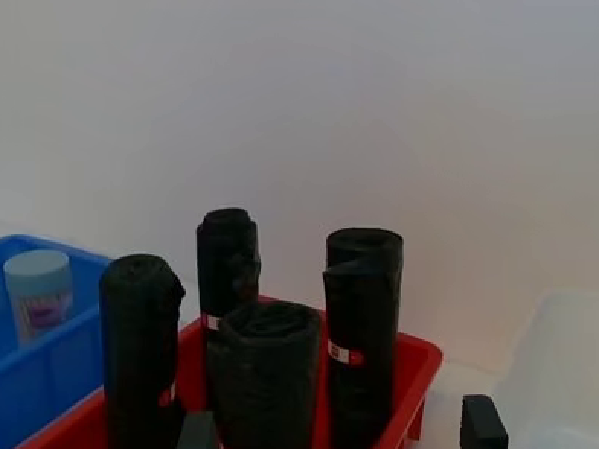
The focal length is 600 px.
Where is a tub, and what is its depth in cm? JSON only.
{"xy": [37, 296], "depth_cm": 47.5}
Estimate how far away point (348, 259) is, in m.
0.35
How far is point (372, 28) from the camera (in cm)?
46.9
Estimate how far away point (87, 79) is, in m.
0.62
